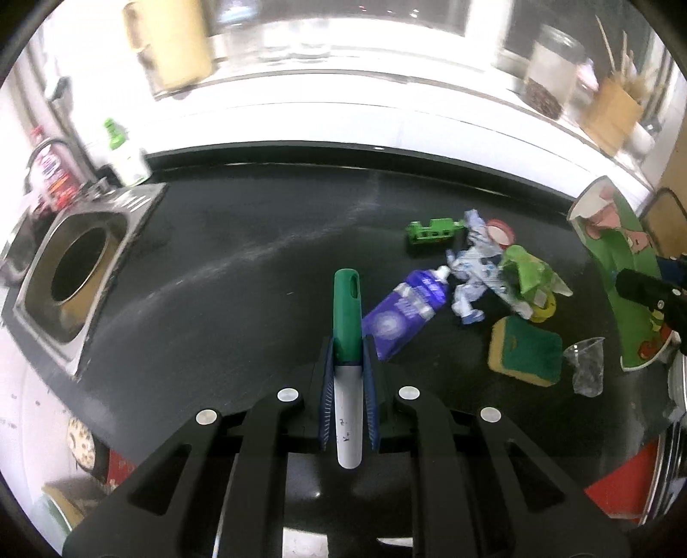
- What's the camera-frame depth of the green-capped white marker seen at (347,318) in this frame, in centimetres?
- 12.0cm
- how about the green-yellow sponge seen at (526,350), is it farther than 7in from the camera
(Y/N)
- Y
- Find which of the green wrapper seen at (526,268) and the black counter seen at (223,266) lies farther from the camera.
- The black counter
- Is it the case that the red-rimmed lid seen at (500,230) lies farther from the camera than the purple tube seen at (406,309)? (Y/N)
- Y
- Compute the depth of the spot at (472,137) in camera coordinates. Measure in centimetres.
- 34.5cm
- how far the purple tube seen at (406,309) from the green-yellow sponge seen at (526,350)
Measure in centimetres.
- 15.3cm
